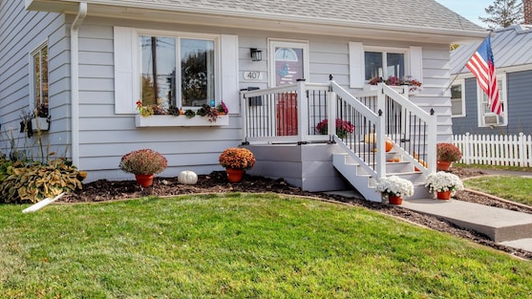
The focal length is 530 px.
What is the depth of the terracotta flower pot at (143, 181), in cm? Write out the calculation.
Opposite edges: (135, 177), (153, 177)
Physical span ≈ 27.2 cm
Span in the image = 153 − 135 = 18 px
Depth = focal length × physical span / span in the image = 530 × 27.2 / 18 = 800.9 cm
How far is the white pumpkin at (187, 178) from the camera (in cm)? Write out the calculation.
Opposite edges: (177, 177), (197, 177)
Physical span ≈ 31.0 cm
Span in the image = 197 − 177 = 20 px
Depth = focal length × physical span / span in the image = 530 × 31.0 / 20 = 821.5 cm
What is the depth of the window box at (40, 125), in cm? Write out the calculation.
Opposite edges: (31, 124), (49, 124)
Physical span ≈ 31.7 cm
Span in the image = 49 − 31 = 18 px
Depth = focal length × physical span / span in the image = 530 × 31.7 / 18 = 933.4 cm
